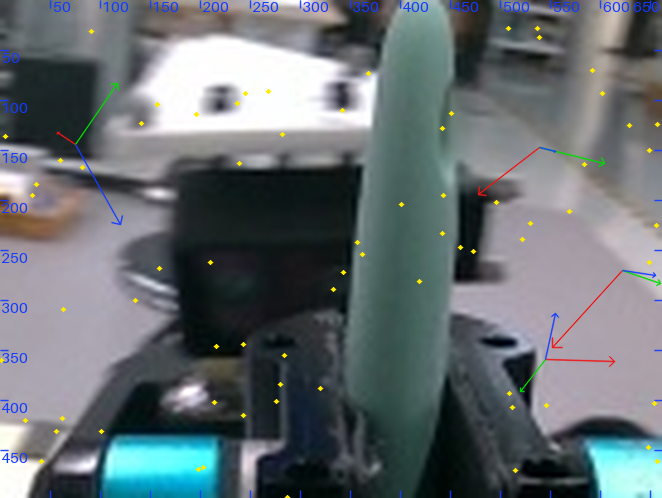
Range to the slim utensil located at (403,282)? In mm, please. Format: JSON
{"result_mm": 92}

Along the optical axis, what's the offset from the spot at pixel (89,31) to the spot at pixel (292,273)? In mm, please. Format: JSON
{"result_mm": -3406}

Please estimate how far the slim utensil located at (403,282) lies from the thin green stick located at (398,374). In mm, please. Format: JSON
{"result_mm": 8}

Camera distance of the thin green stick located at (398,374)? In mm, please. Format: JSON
{"result_mm": 92}

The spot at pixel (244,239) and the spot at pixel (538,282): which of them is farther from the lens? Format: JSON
{"result": "spot at pixel (538,282)"}

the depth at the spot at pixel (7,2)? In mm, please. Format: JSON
{"result_mm": 3561}

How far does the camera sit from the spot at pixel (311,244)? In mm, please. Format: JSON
{"result_mm": 179}

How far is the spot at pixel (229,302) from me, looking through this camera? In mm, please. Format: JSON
{"result_mm": 185}

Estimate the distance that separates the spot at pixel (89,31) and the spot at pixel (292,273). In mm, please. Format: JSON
{"result_mm": 3578}

